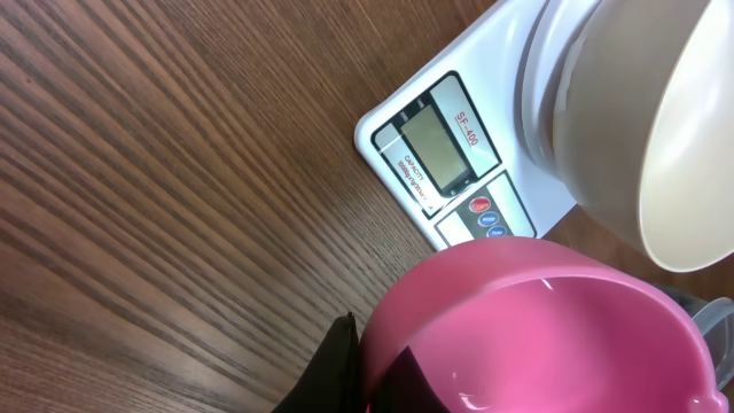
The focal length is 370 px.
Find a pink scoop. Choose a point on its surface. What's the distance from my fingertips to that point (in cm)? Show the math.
Where the fingertips would meet: pixel (364, 339), depth ≈ 9.5 cm
Pink scoop: pixel (539, 333), depth ≈ 9.5 cm
Forward = object depth - fingertip depth = 9.5 - 9.5 = 0.0 cm
Right of the fingertips ≈ 4.5 cm
Down from the fingertips ≈ -0.2 cm
Total distance = √(forward² + right² + down²) = √(0.0² + 4.5² + (-0.2)²) = 4.5 cm
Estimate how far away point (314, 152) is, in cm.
19.7
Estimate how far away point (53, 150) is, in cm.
15.3
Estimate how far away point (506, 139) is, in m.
0.214
